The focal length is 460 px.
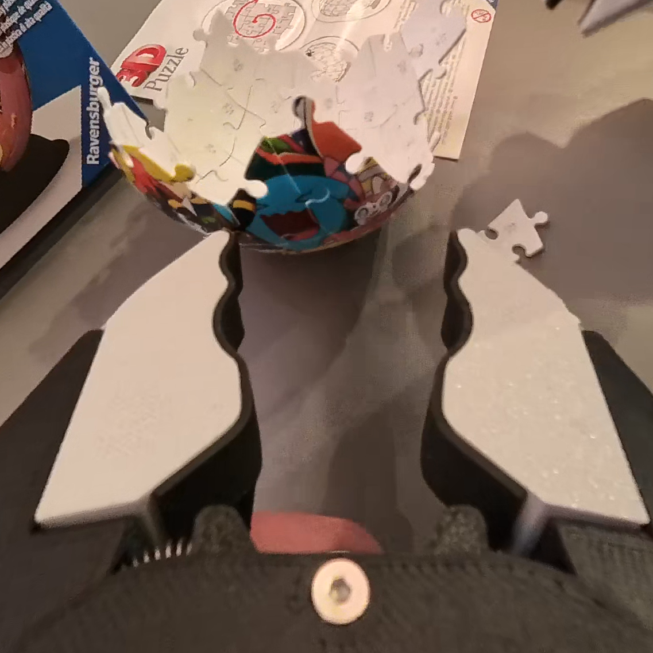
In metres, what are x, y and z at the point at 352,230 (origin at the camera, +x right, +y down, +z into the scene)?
(0.009, -0.033, 0.150)

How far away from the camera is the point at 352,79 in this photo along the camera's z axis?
0.122m

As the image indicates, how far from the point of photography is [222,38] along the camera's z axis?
0.197 meters

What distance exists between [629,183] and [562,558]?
20.3 centimetres

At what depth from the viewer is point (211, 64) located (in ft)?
0.660

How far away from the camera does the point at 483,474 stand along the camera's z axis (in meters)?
0.067

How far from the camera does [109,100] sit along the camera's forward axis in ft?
0.675

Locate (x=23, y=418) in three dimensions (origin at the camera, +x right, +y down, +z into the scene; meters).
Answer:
(-0.047, 0.013, 0.076)

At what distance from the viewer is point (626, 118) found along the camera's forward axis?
214 mm

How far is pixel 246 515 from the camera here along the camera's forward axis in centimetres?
16.9

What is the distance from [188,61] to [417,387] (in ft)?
0.747

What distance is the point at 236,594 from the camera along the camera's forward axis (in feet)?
0.174

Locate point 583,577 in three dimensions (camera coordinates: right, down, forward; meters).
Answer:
(0.030, 0.028, 0.056)

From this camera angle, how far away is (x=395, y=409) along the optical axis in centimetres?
17.7
